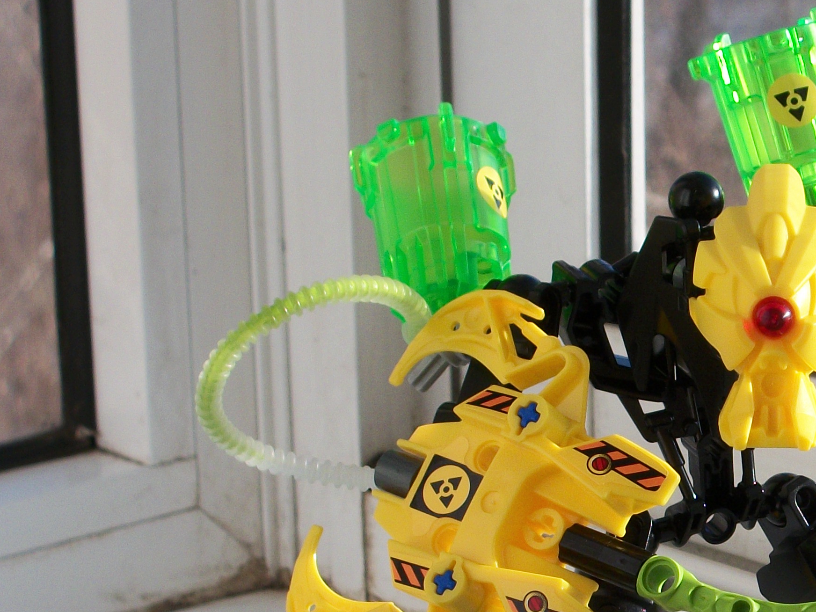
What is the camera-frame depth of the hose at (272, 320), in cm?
68.2
